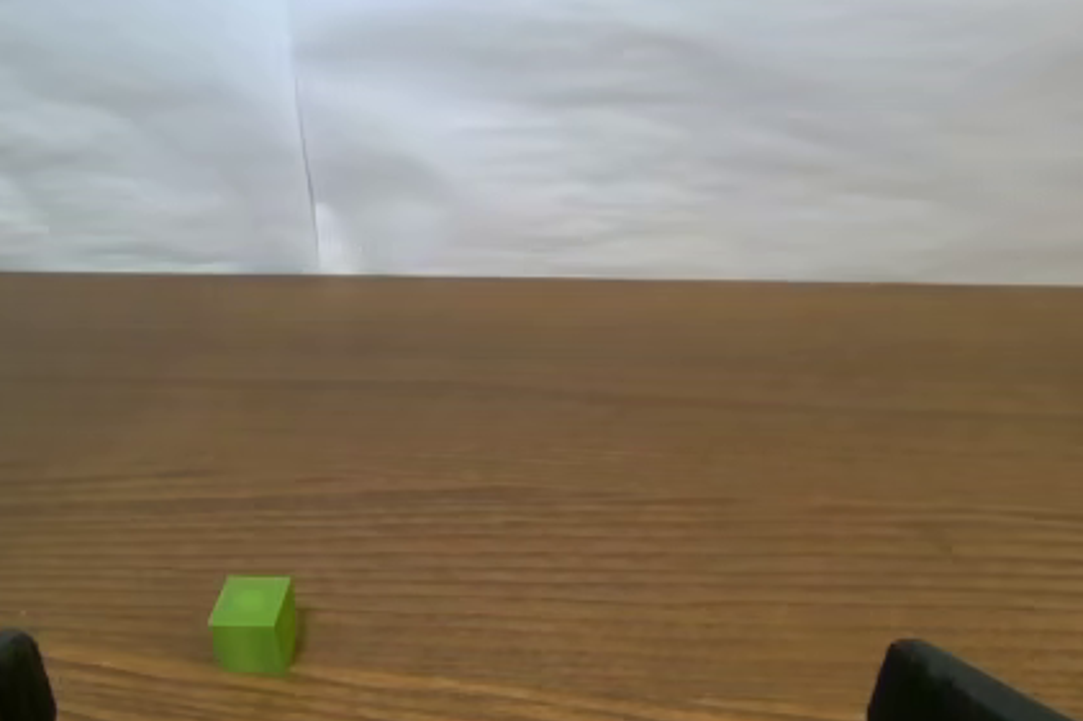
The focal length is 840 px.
Q1. teleop here, will the green cube fit between the pads at 4.7 centimeters open?
A1. Yes

Q2. If I'm looking through this camera, how far away is the green cube (centimetres)? No need to be exact.
A2. The camera is 32 centimeters from the green cube.

